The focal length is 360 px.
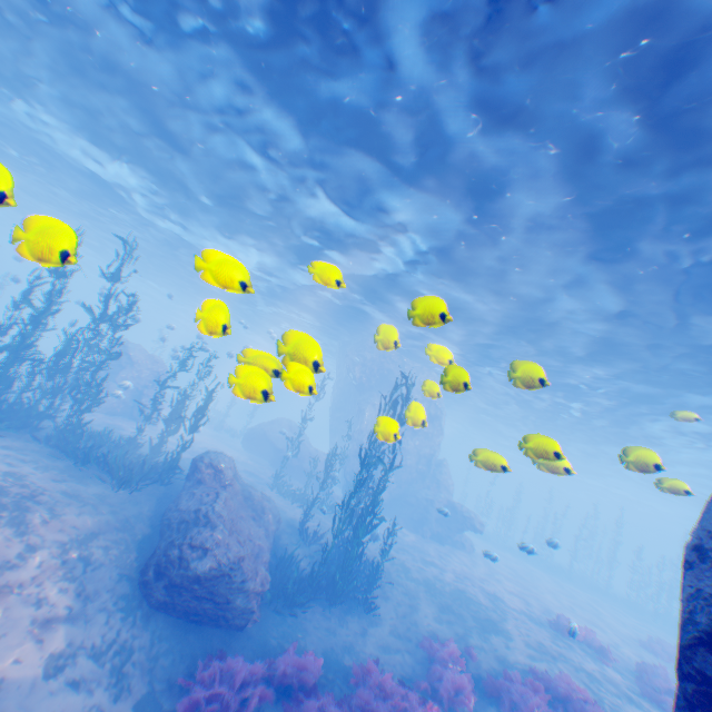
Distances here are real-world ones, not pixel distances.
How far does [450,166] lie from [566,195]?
3.37 meters

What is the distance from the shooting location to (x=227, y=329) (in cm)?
443

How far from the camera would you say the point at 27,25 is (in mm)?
12047

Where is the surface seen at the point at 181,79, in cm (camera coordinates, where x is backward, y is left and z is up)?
(-1159, 567, 900)

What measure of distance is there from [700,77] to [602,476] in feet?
177

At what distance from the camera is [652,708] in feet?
39.3

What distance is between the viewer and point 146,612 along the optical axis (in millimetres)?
8594

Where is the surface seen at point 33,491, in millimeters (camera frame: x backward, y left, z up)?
(-9172, 8298, -3482)

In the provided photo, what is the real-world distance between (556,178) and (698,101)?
2.97m

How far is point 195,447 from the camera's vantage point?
2286 centimetres

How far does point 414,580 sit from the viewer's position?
1598cm

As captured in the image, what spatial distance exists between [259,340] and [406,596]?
151ft

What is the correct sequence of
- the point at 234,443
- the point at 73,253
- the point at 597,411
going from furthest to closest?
the point at 234,443 > the point at 597,411 > the point at 73,253

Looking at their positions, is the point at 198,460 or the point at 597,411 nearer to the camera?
the point at 198,460

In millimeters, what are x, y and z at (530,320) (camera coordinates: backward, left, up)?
(-17188, -8406, 1692)

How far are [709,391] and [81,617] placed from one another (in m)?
24.5

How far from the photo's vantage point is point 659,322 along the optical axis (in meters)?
13.5

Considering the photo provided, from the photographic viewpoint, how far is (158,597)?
29.0 ft

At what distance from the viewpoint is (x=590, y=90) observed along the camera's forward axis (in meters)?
7.43

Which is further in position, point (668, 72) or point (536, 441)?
point (668, 72)

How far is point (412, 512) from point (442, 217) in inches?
868

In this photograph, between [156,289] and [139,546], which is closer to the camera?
[139,546]

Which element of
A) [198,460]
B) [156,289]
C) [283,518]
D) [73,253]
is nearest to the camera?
[73,253]
